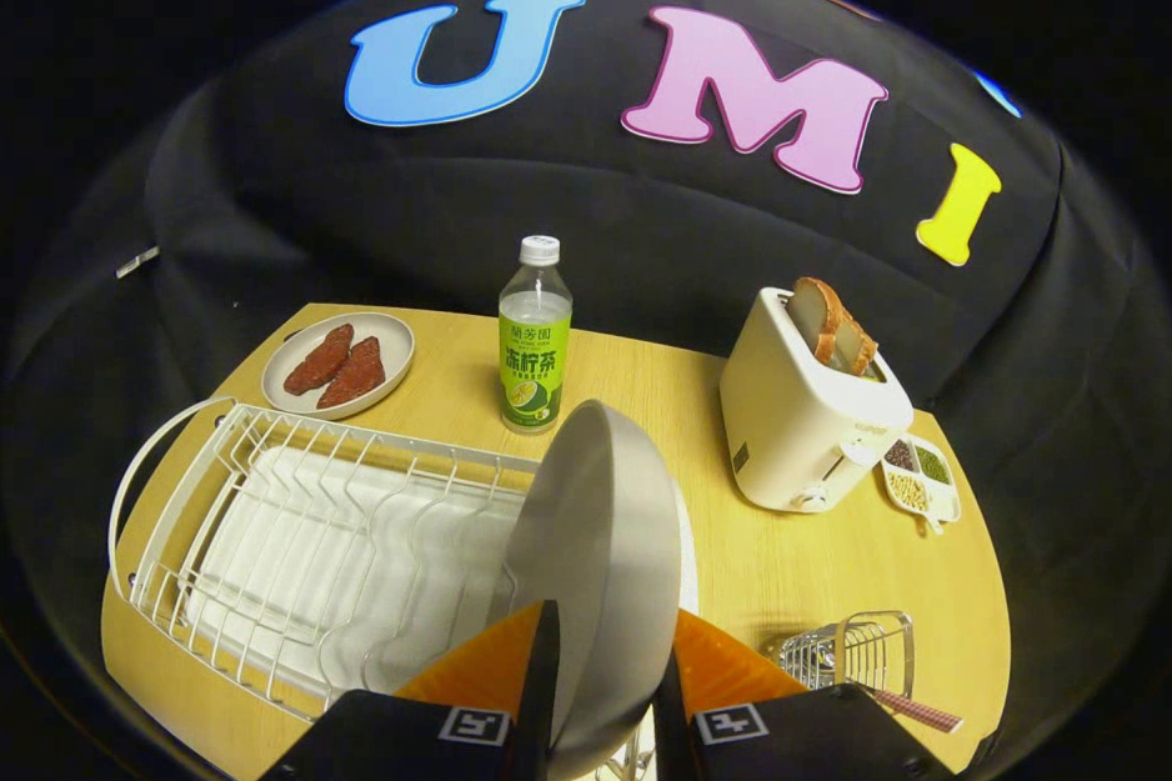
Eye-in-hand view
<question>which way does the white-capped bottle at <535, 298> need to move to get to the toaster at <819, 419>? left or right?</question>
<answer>right</answer>
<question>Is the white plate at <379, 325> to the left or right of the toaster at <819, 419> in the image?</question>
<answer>left</answer>
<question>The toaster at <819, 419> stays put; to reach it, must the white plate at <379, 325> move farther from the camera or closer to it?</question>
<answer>closer</answer>
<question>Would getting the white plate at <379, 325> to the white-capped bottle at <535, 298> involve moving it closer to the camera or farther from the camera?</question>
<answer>closer</answer>
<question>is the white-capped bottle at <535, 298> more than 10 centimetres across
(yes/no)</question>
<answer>no</answer>
